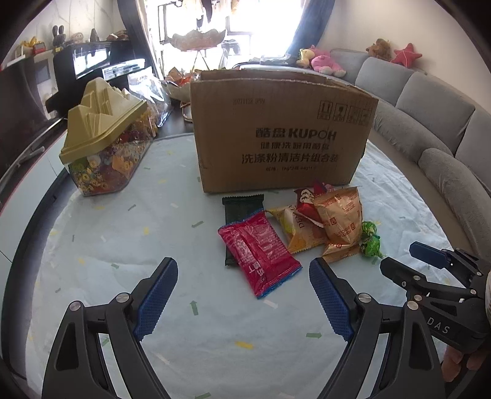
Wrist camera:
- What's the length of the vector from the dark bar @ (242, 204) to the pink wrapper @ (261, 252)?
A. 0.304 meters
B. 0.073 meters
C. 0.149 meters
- B
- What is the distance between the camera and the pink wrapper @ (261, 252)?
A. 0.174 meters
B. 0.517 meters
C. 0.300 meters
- A
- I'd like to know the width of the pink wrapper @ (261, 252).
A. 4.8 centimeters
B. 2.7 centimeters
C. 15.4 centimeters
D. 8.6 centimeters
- A
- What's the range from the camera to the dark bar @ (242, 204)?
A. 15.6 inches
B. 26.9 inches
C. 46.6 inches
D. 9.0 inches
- D
